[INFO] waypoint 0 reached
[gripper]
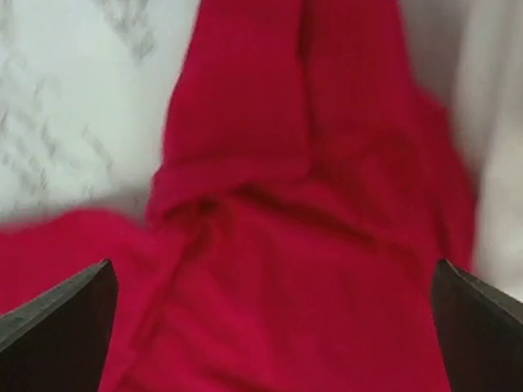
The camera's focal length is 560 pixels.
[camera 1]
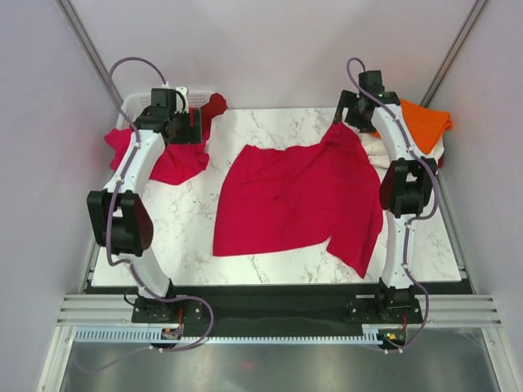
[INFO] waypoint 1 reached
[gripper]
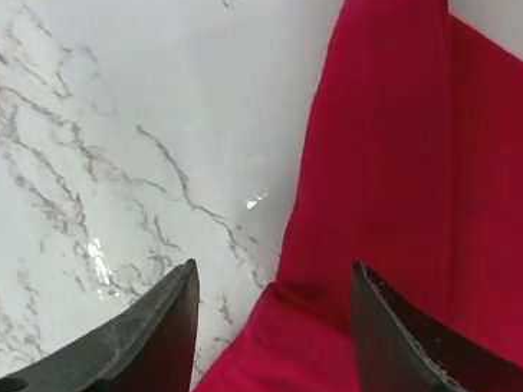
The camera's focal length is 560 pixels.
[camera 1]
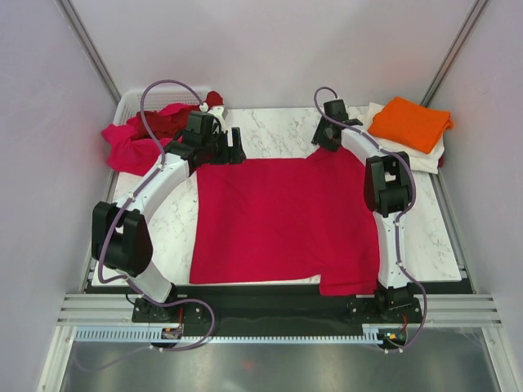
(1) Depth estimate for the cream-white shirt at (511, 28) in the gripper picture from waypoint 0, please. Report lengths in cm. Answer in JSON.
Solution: {"estimate_cm": 17.5}
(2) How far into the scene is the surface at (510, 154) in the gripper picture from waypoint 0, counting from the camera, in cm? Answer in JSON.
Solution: {"estimate_cm": 18.1}
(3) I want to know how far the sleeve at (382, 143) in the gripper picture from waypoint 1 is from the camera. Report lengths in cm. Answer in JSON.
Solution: {"estimate_cm": 14.7}
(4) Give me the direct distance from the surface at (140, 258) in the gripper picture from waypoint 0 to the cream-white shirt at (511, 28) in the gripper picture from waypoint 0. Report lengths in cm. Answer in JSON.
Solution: {"estimate_cm": 20.1}
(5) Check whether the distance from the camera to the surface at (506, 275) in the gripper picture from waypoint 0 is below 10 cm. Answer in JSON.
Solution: {"estimate": false}
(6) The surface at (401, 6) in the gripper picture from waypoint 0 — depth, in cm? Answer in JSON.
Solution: {"estimate_cm": 24.1}
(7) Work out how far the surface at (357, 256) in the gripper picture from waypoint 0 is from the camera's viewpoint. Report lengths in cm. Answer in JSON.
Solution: {"estimate_cm": 26.6}
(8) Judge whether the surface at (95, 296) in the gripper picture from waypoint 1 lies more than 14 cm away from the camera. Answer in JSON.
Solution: {"estimate": true}
